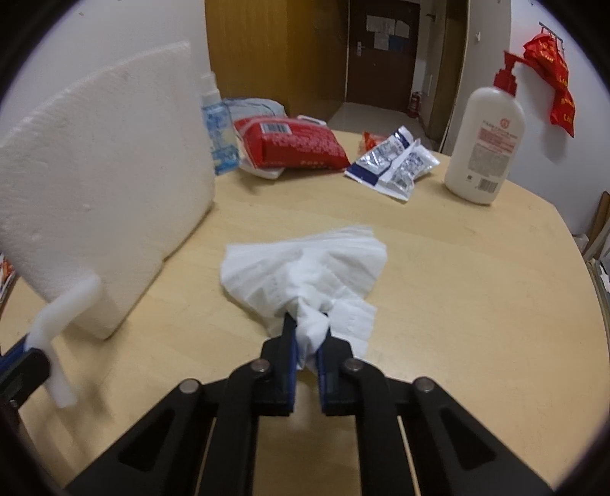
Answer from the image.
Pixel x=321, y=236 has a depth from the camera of 15.5 centimetres.
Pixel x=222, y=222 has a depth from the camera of 20.6 centimetres.
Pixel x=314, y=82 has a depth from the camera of 160.0 centimetres.
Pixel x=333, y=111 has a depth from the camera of 251.0 centimetres.
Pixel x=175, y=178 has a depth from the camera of 14.6 centimetres.
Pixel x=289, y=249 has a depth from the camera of 14.1 centimetres.
